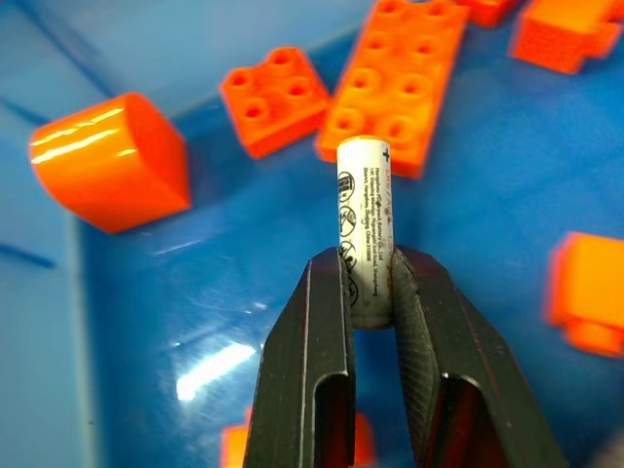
Please estimate the real-world length of the battery, taking its longest visible dimension. In millimeters, please. Digits only. -> 46
is the rounded block thinner than 30 mm across
Yes or no? -> no
From this photo, how wide is the battery? In millimeters, please. Digits only. -> 13
